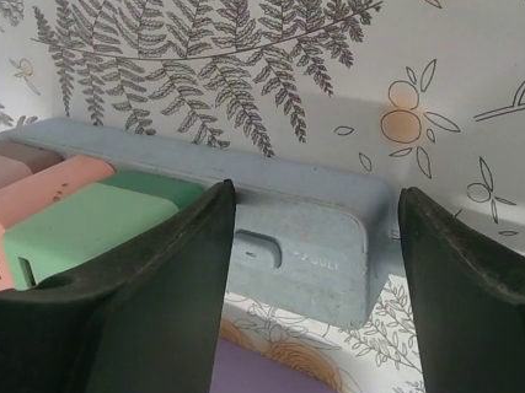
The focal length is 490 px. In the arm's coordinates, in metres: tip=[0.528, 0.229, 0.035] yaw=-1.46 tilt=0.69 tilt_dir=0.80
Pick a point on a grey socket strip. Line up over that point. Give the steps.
Grey socket strip: at (315, 252)
Spot straight below the gripper: (316, 195)
Gap right in the picture ≈ 0.005 m
Gap up in the picture ≈ -0.014 m
Picture right, in the arm's axes = (cos(yaw), sin(yaw)) = (cos(-1.46), sin(-1.46)) = (0.111, -0.994)
Picture up, in the arm's axes = (-sin(yaw), cos(yaw)) = (0.994, 0.111)
Move = gap right × picture right + gap up × picture up = 0.005 × (0.111, -0.994) + (-0.014) × (0.994, 0.111) = (-0.013, -0.007) m
Target = tip + move = (0.528, 0.229) + (-0.013, -0.007) = (0.515, 0.222) m
Length of the move = √((-0.013)² + (-0.007)²) = 0.015 m
Lined up before moving (within 0.02 m)? 0.015 < 0.02, so yes
